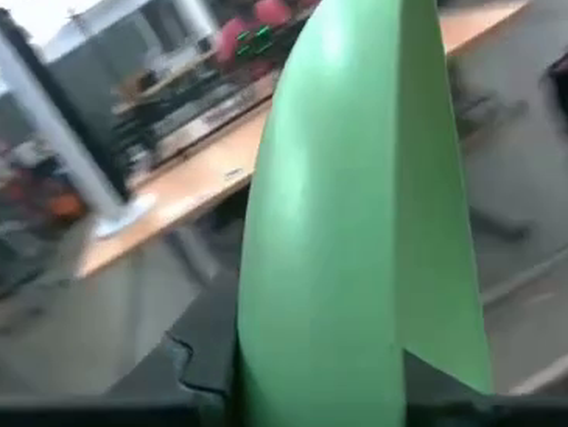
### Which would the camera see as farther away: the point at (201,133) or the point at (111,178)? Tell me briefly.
It would be the point at (201,133).

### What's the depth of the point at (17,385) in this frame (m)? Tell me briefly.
That's 2.98 meters.

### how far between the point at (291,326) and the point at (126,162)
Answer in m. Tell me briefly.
My estimate is 2.75 meters.

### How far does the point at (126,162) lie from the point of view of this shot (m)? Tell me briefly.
That's 2.66 meters.

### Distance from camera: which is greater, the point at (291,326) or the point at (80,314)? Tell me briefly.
I think the point at (80,314).

